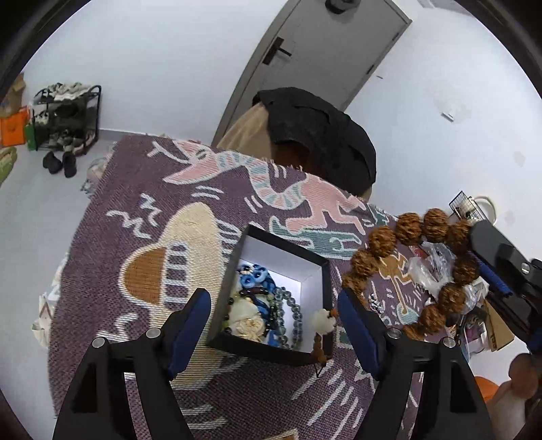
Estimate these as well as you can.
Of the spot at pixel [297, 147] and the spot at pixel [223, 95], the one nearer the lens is the spot at pixel [297, 147].
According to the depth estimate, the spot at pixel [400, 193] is 40 inches from the camera.
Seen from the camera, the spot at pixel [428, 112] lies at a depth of 32 inches.
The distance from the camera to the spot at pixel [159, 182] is 10 inches.
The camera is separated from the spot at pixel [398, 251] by 19 inches.
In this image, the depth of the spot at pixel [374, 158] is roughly 26 inches.
